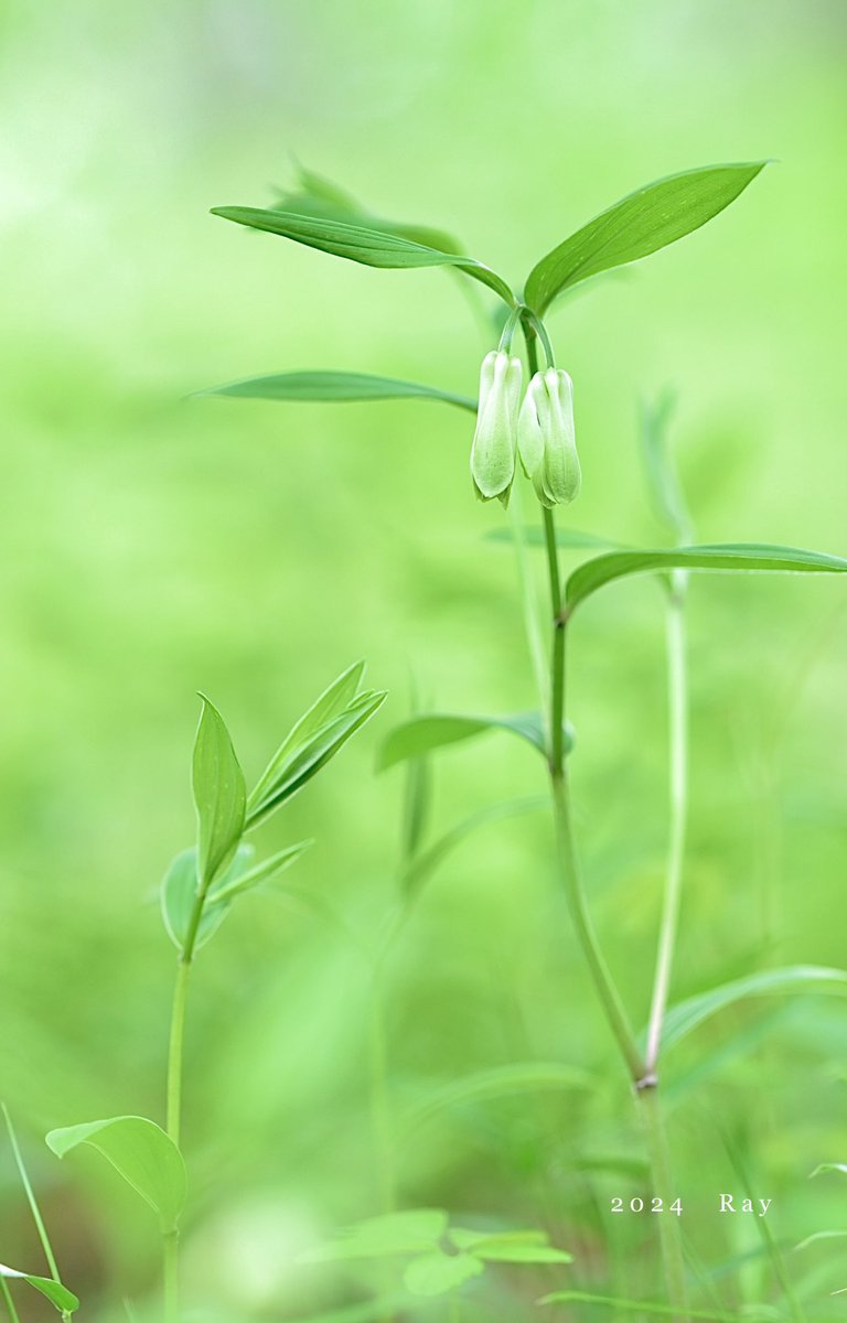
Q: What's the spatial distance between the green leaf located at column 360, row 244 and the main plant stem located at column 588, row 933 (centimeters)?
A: 10.3 cm.
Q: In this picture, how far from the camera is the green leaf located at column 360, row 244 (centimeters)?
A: 18.9 cm.
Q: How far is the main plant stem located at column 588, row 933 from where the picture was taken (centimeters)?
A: 22.5 cm.
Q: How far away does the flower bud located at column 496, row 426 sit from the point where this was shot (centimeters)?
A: 20.0 cm.
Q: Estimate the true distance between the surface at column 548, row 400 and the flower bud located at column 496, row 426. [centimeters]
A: 0.8 cm.
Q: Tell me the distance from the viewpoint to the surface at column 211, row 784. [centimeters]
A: 20.2 cm.
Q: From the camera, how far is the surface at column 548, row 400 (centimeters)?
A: 20.1 cm.
